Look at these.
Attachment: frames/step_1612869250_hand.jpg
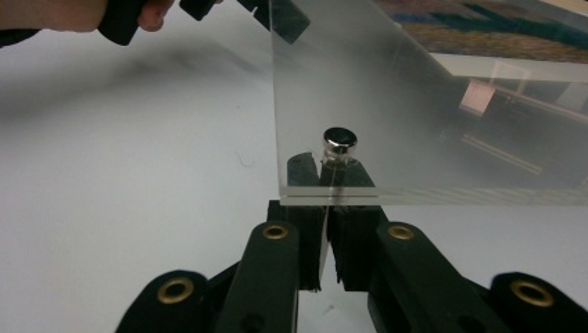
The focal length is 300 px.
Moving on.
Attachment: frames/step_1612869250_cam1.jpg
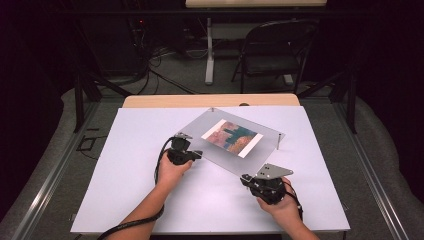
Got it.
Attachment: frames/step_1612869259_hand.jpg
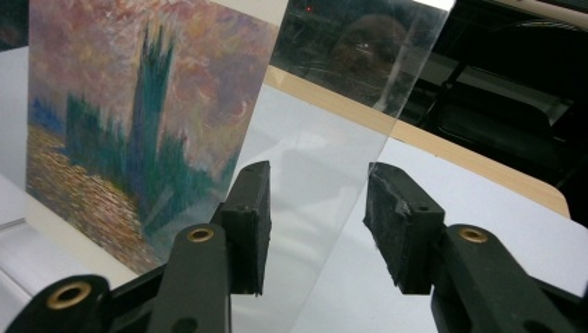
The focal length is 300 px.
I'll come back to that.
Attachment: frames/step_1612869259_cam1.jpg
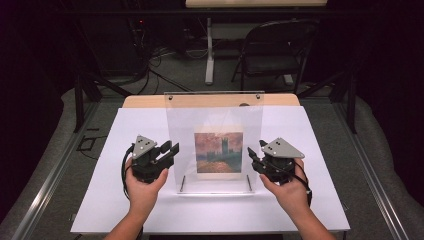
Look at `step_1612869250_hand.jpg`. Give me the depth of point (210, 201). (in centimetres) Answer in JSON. {"value_cm": 17.9}
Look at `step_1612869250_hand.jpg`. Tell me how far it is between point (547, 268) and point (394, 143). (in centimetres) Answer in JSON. {"value_cm": 10.0}
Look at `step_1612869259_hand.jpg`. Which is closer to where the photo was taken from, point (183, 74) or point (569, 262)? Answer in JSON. {"value": "point (183, 74)"}
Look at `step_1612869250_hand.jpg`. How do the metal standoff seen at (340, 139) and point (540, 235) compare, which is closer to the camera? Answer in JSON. {"value": "metal standoff seen at (340, 139)"}
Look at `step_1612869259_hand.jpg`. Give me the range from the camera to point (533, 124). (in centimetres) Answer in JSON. {"value_cm": 103.4}
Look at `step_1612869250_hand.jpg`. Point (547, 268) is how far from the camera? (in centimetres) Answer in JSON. {"value_cm": 14.8}
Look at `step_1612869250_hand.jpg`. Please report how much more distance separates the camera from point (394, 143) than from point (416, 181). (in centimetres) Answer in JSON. {"value_cm": 2.4}
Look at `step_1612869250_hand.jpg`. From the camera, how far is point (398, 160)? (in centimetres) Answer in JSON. {"value_cm": 13.0}
